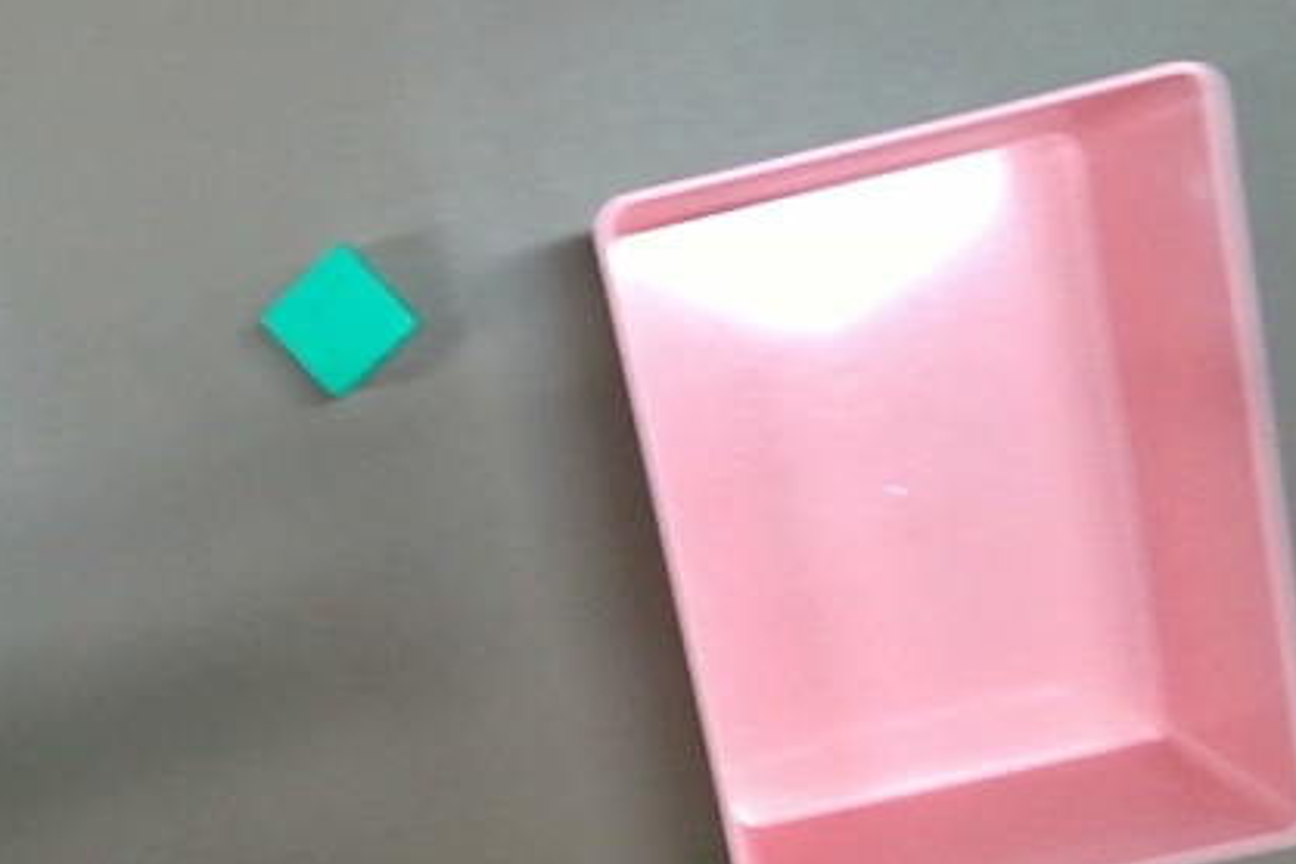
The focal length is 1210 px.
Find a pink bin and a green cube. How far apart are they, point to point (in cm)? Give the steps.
Pink bin: at (943, 365), depth ≈ 56.6 cm
Green cube: at (343, 324), depth ≈ 52.3 cm
Gap in the image plane ≈ 27.7 cm
Depth gap = 56.6 − 52.3 = 4.3 cm
Straight-line distance = √(gap in the image plane² + depth gap²) = √(27.7² + 4.3²) = 28.0 cm
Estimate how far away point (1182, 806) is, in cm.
53.7
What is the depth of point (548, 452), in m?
0.577
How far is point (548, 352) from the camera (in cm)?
56.9
